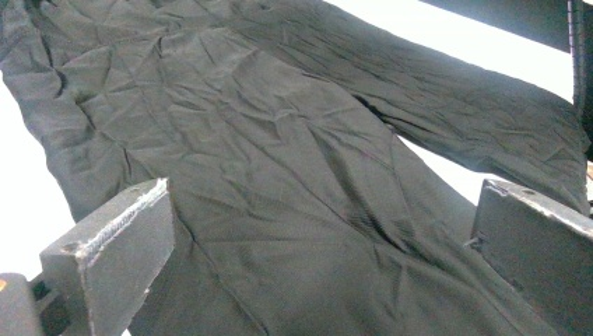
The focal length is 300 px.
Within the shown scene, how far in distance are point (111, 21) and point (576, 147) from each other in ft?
1.410

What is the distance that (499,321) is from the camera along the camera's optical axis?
0.140 meters

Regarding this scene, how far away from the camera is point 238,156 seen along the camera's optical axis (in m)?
0.190

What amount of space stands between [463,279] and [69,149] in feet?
0.724

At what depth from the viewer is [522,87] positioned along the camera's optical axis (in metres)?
0.325

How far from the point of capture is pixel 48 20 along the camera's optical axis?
23.7 cm

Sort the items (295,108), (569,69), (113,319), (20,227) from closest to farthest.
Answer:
(113,319), (20,227), (295,108), (569,69)

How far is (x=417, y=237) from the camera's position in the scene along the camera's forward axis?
16.5 centimetres

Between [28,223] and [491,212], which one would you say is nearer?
[491,212]

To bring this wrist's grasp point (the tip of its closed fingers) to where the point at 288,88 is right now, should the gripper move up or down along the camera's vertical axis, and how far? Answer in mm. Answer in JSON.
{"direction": "up", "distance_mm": 71}

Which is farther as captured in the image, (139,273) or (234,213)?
(234,213)

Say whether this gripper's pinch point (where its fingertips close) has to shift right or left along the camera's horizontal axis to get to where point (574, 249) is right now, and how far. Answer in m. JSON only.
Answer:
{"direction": "right", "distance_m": 0.046}

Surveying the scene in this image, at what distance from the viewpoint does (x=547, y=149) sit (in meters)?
0.258

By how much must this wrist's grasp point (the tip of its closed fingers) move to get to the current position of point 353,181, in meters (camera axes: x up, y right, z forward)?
(-0.001, 0.025, 0.074)

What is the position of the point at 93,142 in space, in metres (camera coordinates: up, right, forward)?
(0.015, -0.119, 0.176)

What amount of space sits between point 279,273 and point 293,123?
109 millimetres

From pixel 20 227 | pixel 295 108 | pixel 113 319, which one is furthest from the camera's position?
pixel 295 108

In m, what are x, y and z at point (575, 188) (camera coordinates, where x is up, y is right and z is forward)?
(-0.015, 0.213, 0.230)

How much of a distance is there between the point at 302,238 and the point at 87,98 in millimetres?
168

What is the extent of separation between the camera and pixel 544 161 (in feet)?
0.807

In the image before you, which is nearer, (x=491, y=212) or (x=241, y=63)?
(x=491, y=212)

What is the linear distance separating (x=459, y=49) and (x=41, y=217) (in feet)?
1.438

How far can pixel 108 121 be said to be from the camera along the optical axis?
18.9cm

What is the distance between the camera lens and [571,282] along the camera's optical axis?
61 millimetres

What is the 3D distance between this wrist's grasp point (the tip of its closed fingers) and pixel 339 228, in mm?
60

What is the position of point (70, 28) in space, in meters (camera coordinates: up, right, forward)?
(0.111, -0.180, 0.240)

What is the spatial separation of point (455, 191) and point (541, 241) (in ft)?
0.437
